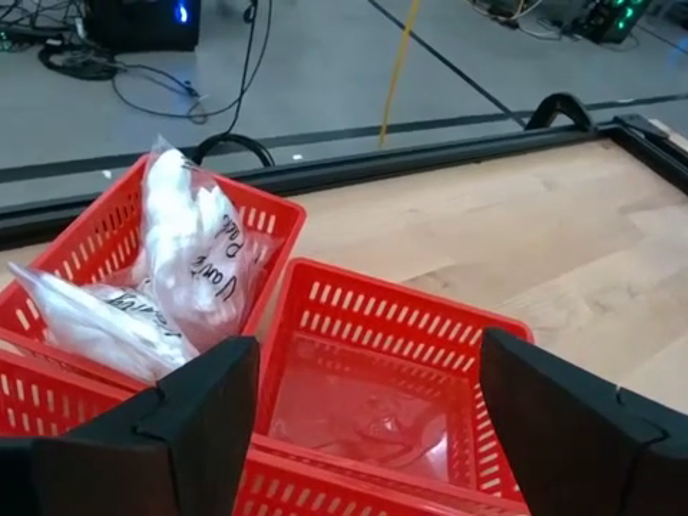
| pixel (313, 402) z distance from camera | 27.2 centimeters |
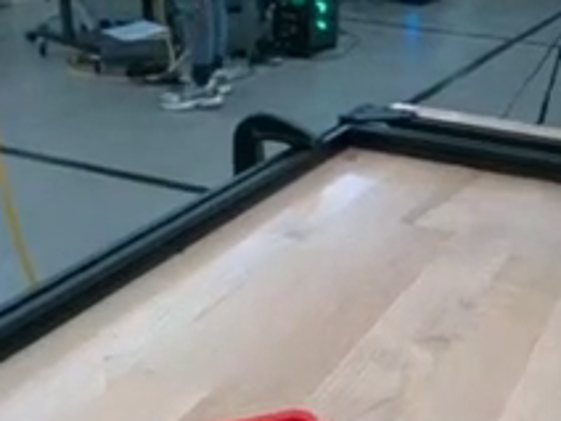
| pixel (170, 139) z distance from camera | 368.2 centimeters |
